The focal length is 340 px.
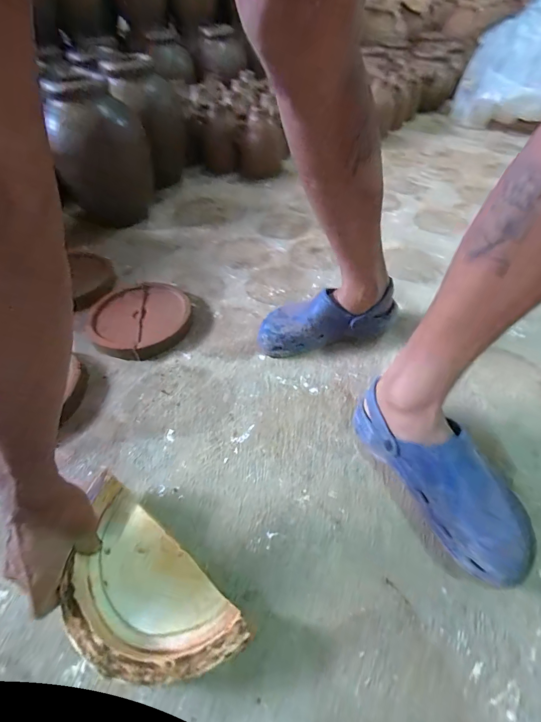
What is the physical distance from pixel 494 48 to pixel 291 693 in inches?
80.73

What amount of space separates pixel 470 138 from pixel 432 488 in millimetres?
1481

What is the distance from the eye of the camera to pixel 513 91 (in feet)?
4.138

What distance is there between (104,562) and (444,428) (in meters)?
0.415

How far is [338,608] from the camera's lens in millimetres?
377

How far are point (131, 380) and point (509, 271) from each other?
543 mm

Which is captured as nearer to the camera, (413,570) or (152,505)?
(413,570)

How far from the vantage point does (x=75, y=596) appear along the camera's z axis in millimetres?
343

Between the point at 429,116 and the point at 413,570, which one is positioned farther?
the point at 429,116

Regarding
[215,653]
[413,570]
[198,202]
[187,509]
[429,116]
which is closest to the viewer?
[215,653]

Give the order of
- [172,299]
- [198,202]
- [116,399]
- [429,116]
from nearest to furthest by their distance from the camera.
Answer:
[116,399] → [172,299] → [198,202] → [429,116]

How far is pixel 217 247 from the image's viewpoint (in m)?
0.855

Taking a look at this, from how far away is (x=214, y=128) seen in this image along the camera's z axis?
45.12 inches

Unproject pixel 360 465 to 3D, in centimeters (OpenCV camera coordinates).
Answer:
(12.6, 14.7, 47.9)

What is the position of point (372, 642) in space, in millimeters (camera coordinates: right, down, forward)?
(107, 294, 356)

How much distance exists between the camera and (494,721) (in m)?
0.317

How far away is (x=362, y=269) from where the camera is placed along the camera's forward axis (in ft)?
1.719

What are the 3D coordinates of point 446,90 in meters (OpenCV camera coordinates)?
(0.799, -1.229, 1.547)

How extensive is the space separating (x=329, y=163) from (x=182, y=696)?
57.5cm

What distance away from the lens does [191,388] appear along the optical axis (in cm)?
57.3

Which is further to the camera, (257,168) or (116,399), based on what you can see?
(257,168)

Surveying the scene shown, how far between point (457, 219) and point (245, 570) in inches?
40.13

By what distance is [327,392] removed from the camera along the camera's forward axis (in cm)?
56.4
